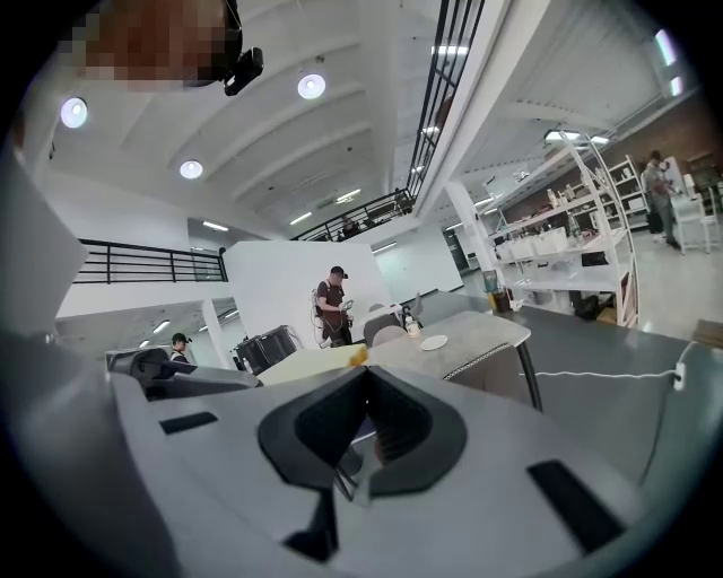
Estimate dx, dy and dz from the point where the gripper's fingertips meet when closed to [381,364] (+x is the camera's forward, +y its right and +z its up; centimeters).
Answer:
(78.2, 8.6, -37.6)

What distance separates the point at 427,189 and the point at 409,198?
6.743 feet

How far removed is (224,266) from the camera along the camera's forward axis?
13.731ft

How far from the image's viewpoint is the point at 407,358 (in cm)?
83.2

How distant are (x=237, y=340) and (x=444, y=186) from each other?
862.1 centimetres

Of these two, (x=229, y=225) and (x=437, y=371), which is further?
(x=229, y=225)

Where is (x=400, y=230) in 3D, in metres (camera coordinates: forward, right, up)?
(4.925, 1.000, 1.640)

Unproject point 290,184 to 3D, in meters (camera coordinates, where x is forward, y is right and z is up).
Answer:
(5.927, -3.026, 4.039)

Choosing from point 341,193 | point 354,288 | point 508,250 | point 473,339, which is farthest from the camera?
point 341,193

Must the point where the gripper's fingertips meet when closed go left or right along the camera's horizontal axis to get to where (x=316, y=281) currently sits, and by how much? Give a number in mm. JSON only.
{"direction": "left", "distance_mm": 1122}

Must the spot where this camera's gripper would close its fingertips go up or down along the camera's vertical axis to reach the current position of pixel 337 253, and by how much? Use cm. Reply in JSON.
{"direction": "up", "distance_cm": 77.3}

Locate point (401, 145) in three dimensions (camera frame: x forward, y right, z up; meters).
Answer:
(5.405, 1.324, 5.386)

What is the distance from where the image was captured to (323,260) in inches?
148.06

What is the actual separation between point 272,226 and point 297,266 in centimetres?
575.1

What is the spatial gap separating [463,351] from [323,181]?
7756mm

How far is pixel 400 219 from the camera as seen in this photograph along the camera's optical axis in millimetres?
4914

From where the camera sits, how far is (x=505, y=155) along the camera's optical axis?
2.353m

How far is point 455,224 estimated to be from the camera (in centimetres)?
597.8

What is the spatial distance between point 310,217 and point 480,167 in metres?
7.840

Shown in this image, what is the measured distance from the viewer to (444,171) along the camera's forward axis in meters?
2.426

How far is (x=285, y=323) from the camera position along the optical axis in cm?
387.7

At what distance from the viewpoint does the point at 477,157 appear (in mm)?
2349

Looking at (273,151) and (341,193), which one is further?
(341,193)

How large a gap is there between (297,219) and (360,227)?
4.352 metres

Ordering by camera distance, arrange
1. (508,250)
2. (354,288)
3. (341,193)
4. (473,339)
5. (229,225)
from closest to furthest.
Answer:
1. (473,339)
2. (508,250)
3. (354,288)
4. (229,225)
5. (341,193)

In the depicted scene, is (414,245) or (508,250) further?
(414,245)

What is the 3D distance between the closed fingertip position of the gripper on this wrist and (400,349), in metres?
0.949
